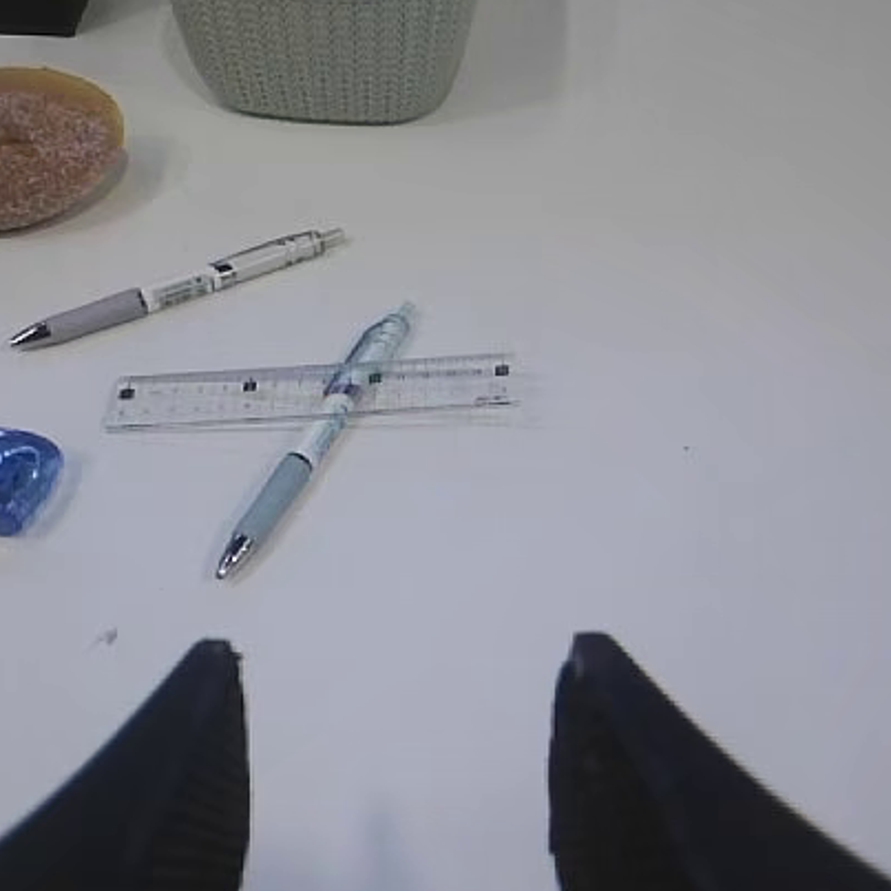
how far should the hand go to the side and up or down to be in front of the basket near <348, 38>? left by 13 millimetres, up by 35 millimetres
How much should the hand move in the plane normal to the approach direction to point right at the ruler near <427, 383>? right by 19 millimetres, down by 83 millimetres
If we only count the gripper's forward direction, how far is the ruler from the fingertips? 299 millimetres
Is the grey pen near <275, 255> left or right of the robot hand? left
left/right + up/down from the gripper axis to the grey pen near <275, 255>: left by 45 millimetres, down by 49 millimetres
